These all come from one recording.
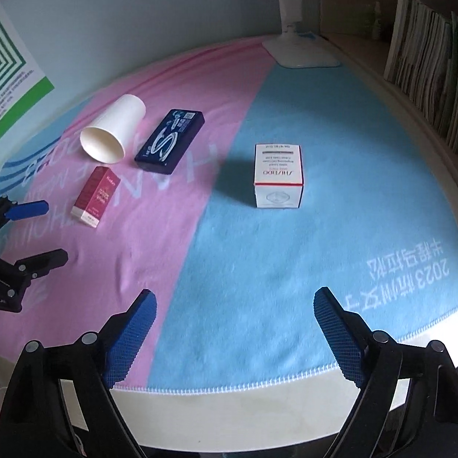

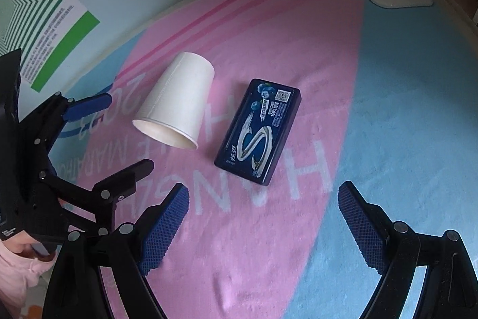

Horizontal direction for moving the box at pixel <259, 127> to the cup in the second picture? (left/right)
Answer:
left
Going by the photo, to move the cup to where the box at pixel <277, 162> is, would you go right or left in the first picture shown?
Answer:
right
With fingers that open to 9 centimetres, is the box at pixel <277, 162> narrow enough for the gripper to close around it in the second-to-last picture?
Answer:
yes
